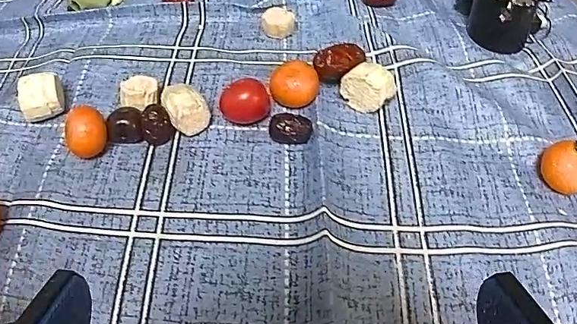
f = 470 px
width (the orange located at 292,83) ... 1.3 in
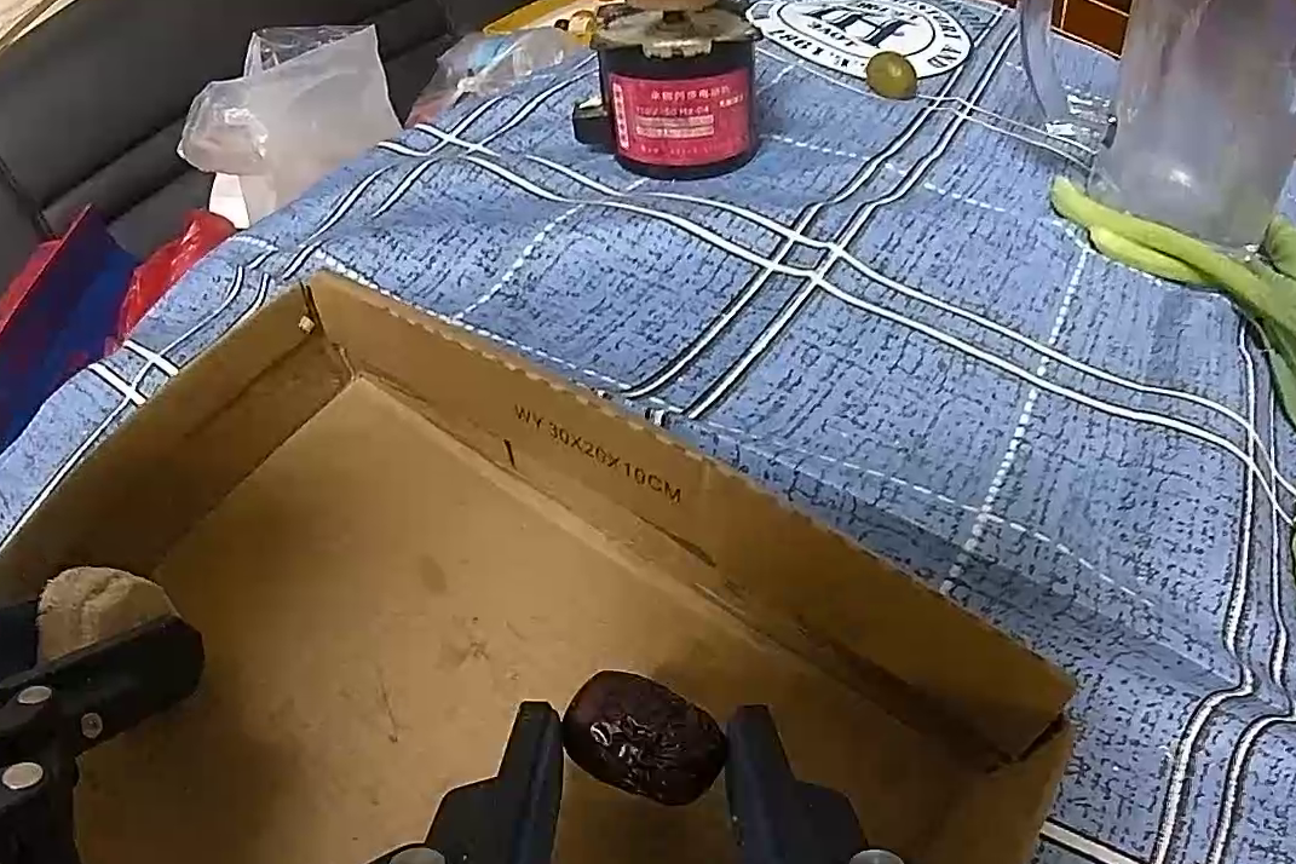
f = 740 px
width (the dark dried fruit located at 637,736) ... 0.7 in
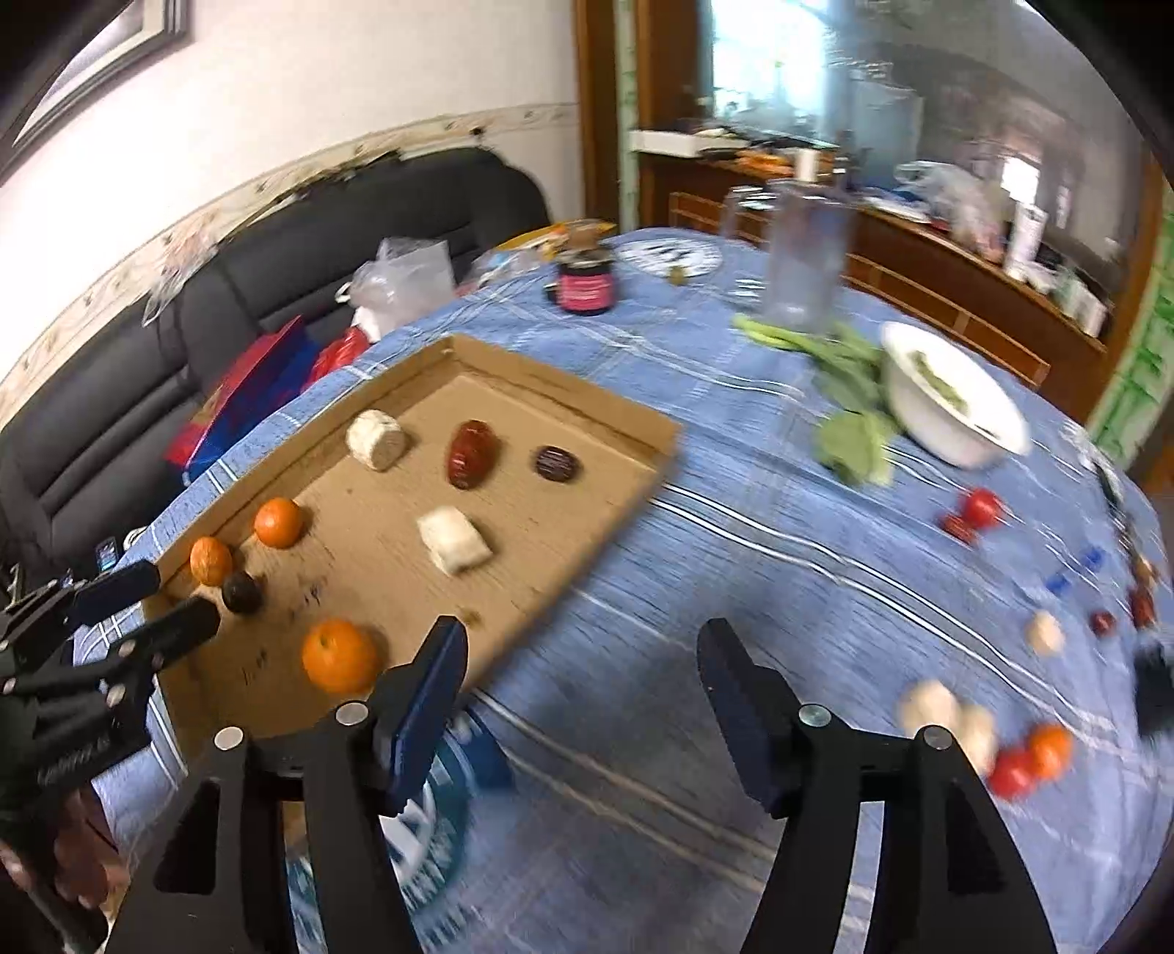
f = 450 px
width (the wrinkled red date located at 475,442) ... 1.1 in
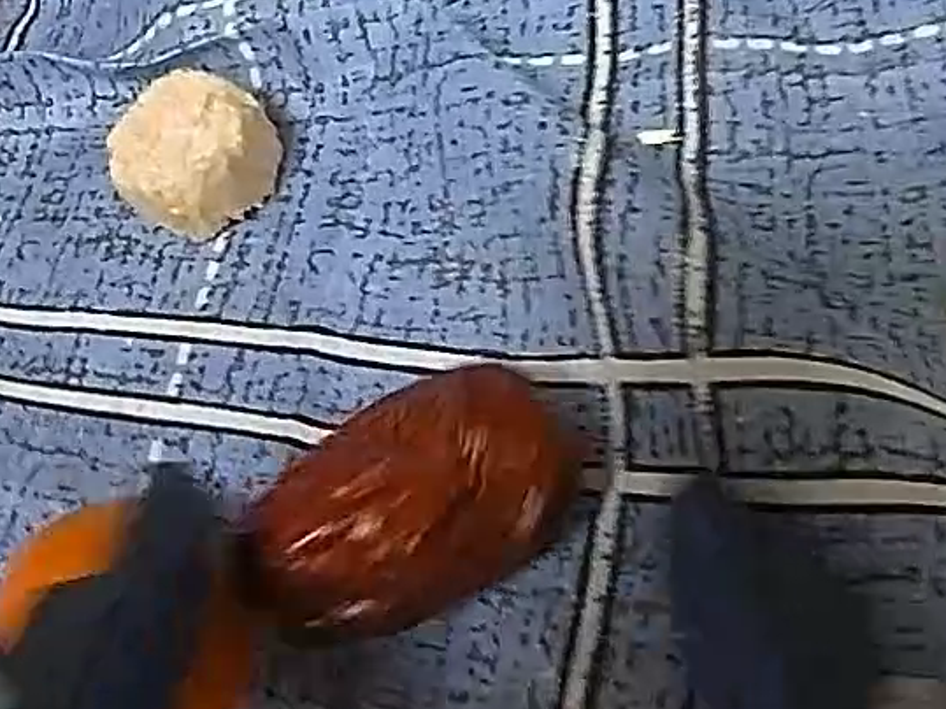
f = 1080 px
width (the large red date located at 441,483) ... 1.0 in
